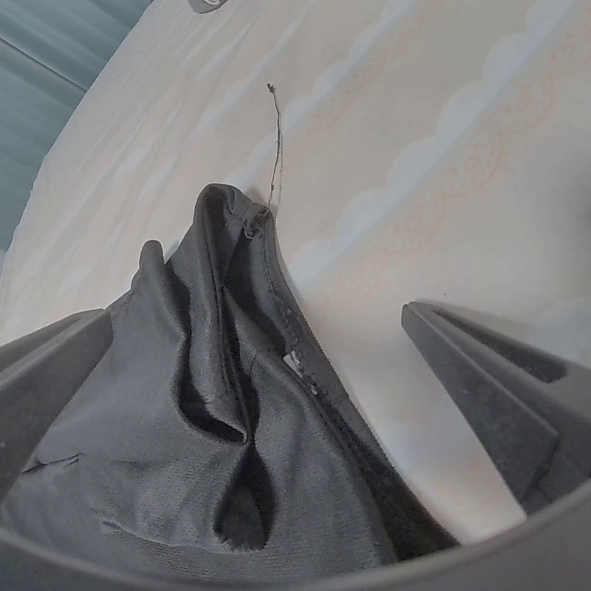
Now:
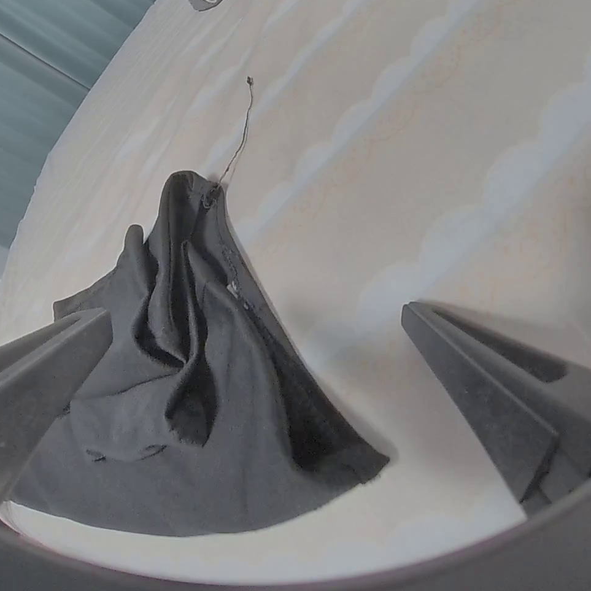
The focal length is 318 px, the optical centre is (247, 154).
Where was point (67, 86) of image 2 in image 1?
[64, 88]
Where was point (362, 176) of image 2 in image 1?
[429, 242]
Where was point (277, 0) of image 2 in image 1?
[295, 3]
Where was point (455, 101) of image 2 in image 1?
[547, 150]
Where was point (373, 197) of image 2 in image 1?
[445, 273]
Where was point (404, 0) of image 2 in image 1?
[462, 10]
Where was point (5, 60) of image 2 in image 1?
[0, 62]
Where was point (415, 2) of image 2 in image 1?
[478, 12]
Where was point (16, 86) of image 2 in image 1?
[12, 88]
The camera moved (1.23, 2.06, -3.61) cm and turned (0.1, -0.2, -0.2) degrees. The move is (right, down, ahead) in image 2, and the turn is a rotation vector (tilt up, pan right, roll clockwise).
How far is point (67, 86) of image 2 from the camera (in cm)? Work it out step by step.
Match in image 1: (64, 88)
Lens distortion: too large to triangulate
Depth by eye ≈ 160.0 cm
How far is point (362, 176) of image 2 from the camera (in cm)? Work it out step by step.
Match in image 1: (429, 242)
Lens distortion: too large to triangulate
Depth by eye ≈ 13.3 cm
